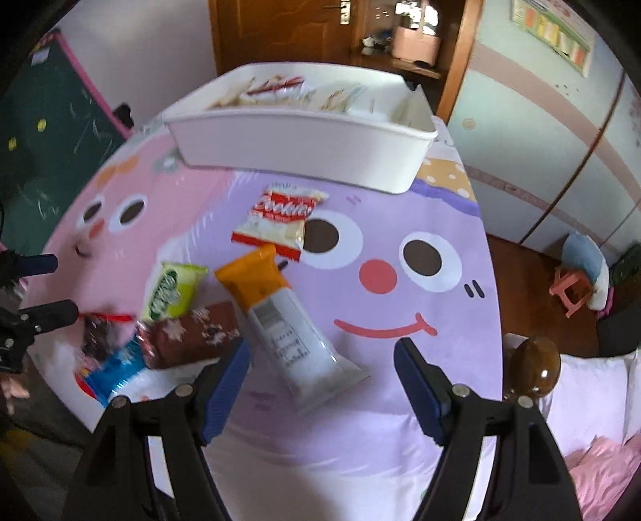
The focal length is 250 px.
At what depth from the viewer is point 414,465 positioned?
0.419ft

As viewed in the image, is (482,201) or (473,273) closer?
(473,273)

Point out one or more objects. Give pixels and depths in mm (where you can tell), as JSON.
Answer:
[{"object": "green pack", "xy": [172, 289], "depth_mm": 172}, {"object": "blue wrapper", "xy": [115, 368]}, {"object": "brown bar", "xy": [188, 336], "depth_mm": 148}, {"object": "orange-and-white bar", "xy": [284, 320], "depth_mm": 162}, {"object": "round wooden knob", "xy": [537, 368]}, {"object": "red-and-white cookie pack", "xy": [280, 224], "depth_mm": 207}]

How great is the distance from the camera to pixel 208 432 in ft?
0.20

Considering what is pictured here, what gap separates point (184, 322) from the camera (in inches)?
5.93

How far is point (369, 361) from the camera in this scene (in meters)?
0.17

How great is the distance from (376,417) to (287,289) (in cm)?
11.2

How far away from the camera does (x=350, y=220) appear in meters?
0.23

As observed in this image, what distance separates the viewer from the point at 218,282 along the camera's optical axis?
19.5 centimetres

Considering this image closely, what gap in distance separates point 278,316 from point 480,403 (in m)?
0.13

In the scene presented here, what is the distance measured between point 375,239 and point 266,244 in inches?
3.91

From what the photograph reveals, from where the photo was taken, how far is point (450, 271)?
0.21 m

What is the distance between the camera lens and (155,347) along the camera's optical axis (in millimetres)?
140

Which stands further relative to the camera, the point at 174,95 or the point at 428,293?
the point at 174,95

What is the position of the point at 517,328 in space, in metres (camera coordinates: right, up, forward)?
(0.932, -0.247, 0.873)

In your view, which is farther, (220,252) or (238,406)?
(220,252)

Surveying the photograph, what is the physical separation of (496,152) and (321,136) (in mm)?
959

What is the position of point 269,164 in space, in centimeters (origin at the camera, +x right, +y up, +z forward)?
(-5.9, 12.7, 25.2)
